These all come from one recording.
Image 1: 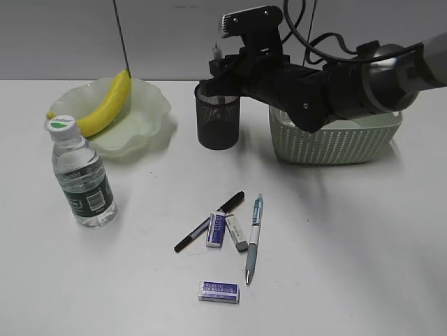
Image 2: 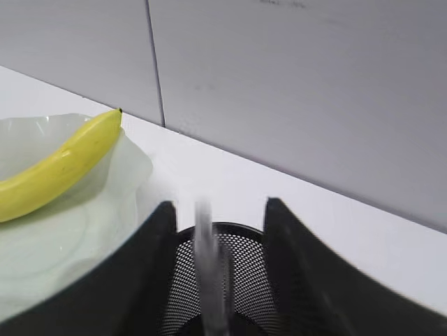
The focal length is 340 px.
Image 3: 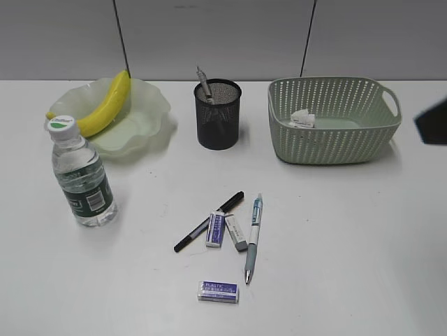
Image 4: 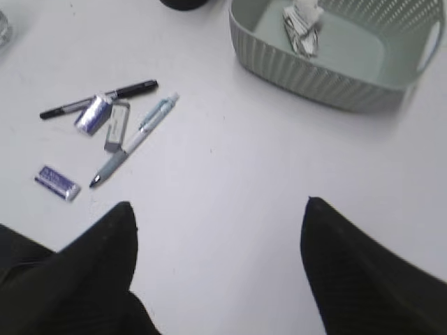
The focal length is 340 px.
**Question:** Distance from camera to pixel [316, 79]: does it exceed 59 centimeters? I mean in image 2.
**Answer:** No.

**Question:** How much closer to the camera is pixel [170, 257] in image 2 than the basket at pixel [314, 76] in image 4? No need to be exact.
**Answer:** 23 centimeters.

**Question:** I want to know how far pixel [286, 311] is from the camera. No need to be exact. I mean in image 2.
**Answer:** About 9 centimeters.

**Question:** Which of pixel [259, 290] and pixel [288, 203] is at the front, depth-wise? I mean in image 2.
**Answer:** Pixel [259, 290].

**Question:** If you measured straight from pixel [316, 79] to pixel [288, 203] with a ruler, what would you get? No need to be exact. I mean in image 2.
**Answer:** About 12 centimeters.

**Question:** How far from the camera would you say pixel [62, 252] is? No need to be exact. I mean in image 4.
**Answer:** About 8 centimeters.

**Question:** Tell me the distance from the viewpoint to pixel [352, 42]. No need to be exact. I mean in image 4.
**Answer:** About 43 centimeters.

